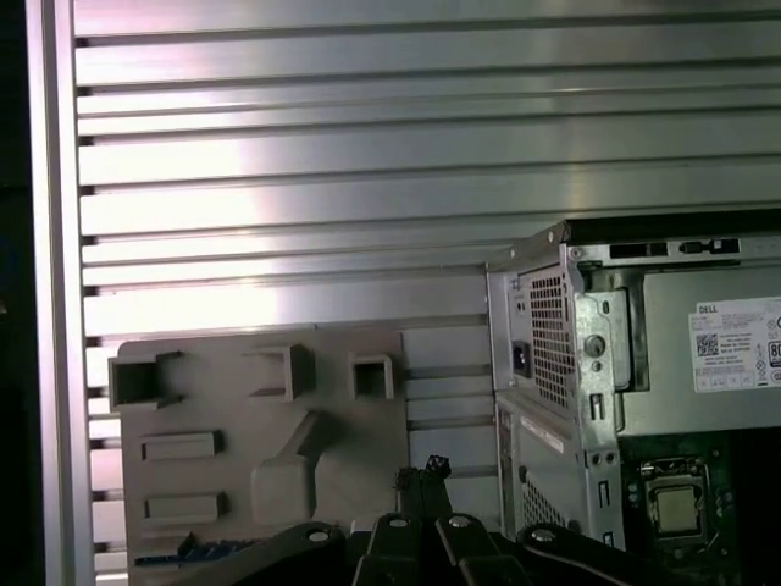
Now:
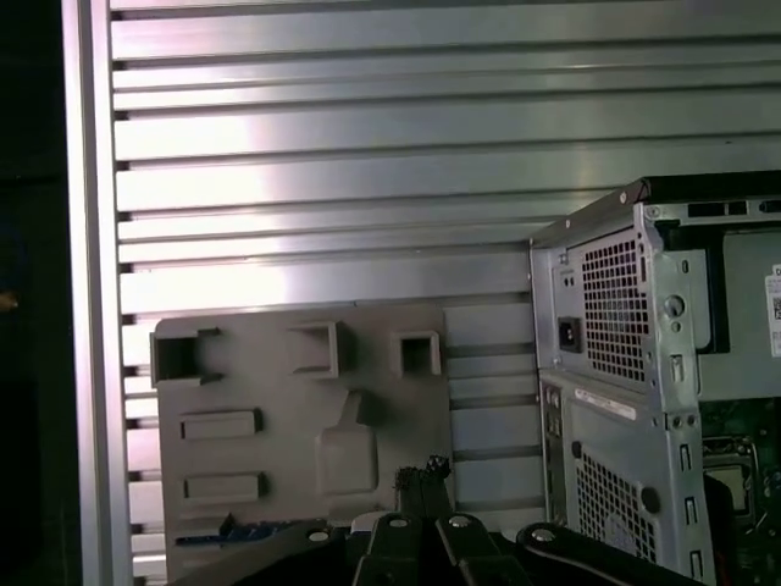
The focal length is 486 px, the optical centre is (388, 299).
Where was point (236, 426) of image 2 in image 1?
[196, 447]
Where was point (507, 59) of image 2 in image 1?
[466, 84]
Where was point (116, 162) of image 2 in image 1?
[80, 187]
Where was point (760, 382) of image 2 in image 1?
[683, 418]
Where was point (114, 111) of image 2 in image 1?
[78, 136]
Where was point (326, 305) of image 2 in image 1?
[288, 327]
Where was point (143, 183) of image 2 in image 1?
[108, 207]
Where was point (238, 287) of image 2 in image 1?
[200, 310]
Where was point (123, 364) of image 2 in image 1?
[88, 385]
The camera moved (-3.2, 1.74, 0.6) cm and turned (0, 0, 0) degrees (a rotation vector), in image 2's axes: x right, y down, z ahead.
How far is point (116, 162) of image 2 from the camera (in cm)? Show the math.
In image 1: (80, 187)
Lens distortion: small
Without the rotation = (80, 187) rotated by (0, 0, 0) degrees = (80, 187)
Parallax in x = 80 - 116 = -36 px
Pixels from centre = 80 - 388 = -308 px
Depth = (focal length * move right - pixels from centre * move ahead) / parallax = (486 * (-3.2) - (-308) * 0.6) / (-36) = (-1555.2 - (-184.8)) / (-36) = -1370.4 / (-36) = 38.1 cm
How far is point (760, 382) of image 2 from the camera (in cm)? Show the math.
In image 1: (683, 418)
Lens distortion: small
Without the rotation = (683, 418) rotated by (0, 0, 0) degrees = (683, 418)
Parallax in x = 683 - 760 = -77 px
Pixels from centre = 683 - 388 = 295 px
Depth = (focal length * move right - pixels from centre * move ahead) / parallax = (486 * (-3.2) - 295 * 0.6) / (-77) = (-1555.2 - 177) / (-77) = -1732.2 / (-77) = 22.5 cm
